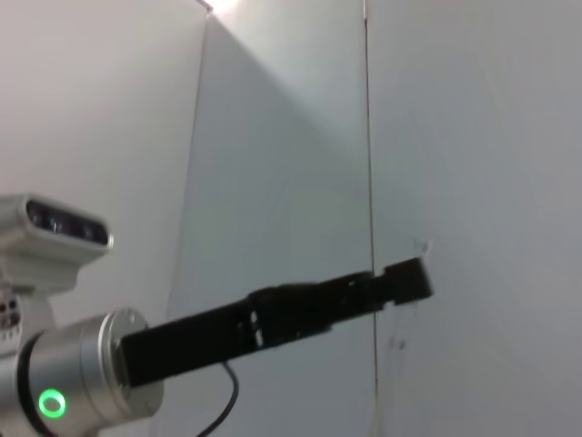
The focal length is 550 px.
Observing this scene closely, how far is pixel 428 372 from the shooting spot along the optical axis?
57.1cm

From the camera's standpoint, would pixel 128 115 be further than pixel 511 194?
Yes

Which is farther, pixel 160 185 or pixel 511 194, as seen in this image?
pixel 160 185

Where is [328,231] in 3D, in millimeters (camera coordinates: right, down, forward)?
(42, 15, 724)

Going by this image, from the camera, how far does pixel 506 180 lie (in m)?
0.590

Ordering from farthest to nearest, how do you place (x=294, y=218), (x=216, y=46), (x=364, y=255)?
(x=216, y=46) → (x=294, y=218) → (x=364, y=255)

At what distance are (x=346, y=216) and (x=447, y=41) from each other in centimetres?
25.7

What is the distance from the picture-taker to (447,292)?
58.7cm

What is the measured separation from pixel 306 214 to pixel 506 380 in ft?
1.120

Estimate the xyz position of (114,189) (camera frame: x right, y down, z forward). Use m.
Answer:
(-0.283, -0.047, 0.855)

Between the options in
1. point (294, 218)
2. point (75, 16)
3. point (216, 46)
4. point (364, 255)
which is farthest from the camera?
point (216, 46)

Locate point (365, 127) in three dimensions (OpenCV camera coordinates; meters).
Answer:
(0.092, -0.127, 0.750)

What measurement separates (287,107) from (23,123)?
0.379 m

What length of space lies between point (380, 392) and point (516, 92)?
0.364 m

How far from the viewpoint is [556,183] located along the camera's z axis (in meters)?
0.554

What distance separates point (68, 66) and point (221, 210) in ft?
1.036

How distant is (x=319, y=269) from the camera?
713mm

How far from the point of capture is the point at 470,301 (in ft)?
1.865

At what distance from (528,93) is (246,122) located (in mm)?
464

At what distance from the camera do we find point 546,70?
23.81 inches

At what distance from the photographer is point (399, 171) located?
0.685 metres

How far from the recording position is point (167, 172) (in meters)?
0.948

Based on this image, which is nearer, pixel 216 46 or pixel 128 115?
pixel 128 115
